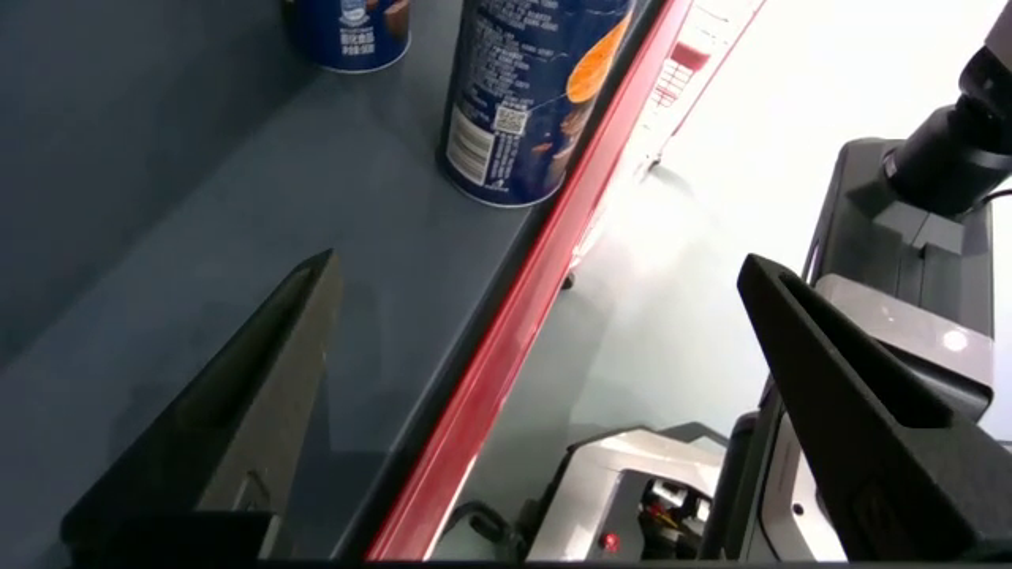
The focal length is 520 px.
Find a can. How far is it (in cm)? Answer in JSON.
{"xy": [535, 45], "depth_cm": 18.3}
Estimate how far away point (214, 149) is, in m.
0.244
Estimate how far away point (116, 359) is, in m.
0.195
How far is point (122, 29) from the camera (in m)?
0.268
